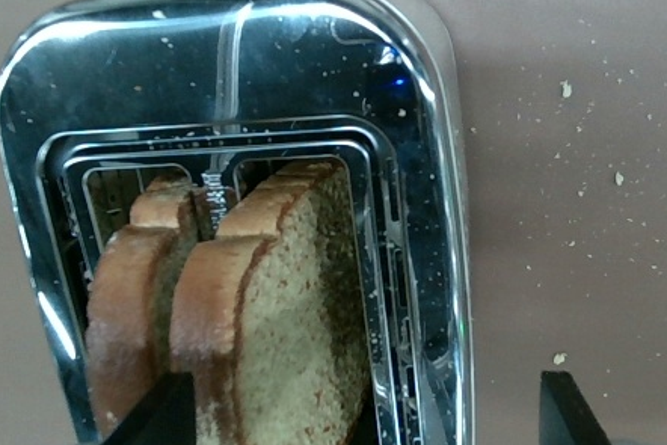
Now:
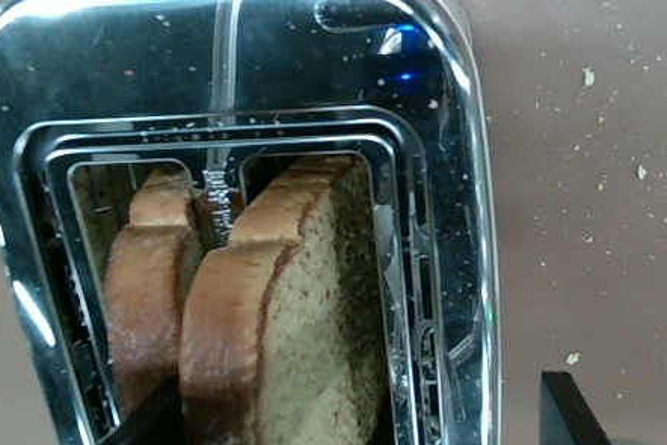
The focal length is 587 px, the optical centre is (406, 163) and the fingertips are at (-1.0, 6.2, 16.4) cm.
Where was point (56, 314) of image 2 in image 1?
[72, 305]
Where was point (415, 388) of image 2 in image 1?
[394, 371]
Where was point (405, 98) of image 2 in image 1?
[377, 108]
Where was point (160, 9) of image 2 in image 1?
[165, 33]
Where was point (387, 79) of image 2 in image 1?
[361, 91]
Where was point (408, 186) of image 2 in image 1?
[382, 186]
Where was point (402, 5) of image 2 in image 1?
[375, 28]
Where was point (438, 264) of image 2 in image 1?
[410, 255]
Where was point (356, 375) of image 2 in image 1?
[339, 362]
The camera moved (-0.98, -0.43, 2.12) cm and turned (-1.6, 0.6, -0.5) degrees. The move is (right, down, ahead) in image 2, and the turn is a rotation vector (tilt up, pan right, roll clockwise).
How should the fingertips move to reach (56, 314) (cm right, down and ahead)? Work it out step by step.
In image 1: (72, 305)
Lens distortion: small
With the camera's turn undone = (72, 305) rotated by (1.6, -0.6, 0.5) degrees = (65, 286)
Parallax in y = 286 − 314 = -28 px
Pixels from centre = 286 − 163 = 123 px
Depth = (focal length × move down − pixels from centre × move ahead) ÷ parallax = (587 × (-0.43) − 123 × 2.12) ÷ (-28) = (-252.41 − 260.76) ÷ (-28) = -513.17 ÷ (-28) = 18.3 cm
Right of the camera = (x − centre x) × depth ÷ focal length = (56 − 406) × 18.3 ÷ 587 = -10.9 cm
Down from the camera = (y − centre y) × depth ÷ focal length = (314 − 163) × 18.3 ÷ 587 = 4.7 cm
From the fingertips = (right, down, depth) − fingertips = (-10.9, 4.7, 18.3) − (-1.0, 6.2, 16.4) = (-9.9, -1.5, 1.9) cm
Is that point where the fingertips would close? no
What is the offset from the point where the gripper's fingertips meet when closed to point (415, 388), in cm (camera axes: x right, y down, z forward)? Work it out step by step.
In image 1: (394, 371)
Lens distortion: small
With the camera's turn undone = (394, 371) rotated by (1.6, -0.6, 0.5) degrees = (386, 353)
Parallax in y = 353 − 388 = -35 px
Pixels from centre = 353 − 163 = 190 px
Depth = (focal length × move down − pixels from centre × move ahead) ÷ parallax = (587 × (-0.43) − 190 × 2.12) ÷ (-35) = (-252.41 − 402.8) ÷ (-35) = -655.21 ÷ (-35) = 18.7 cm
Right of the camera = (x − centre x) × depth ÷ focal length = (415 − 406) × 18.7 ÷ 587 = 0.3 cm
Down from the camera = (y − centre y) × depth ÷ focal length = (388 − 163) × 18.7 ÷ 587 = 7.2 cm
From the fingertips = (right, down, depth) − fingertips = (0.3, 7.2, 18.7) − (-1.0, 6.2, 16.4) = (1.3, 1.0, 2.3) cm
Is that point where the fingertips would close? no
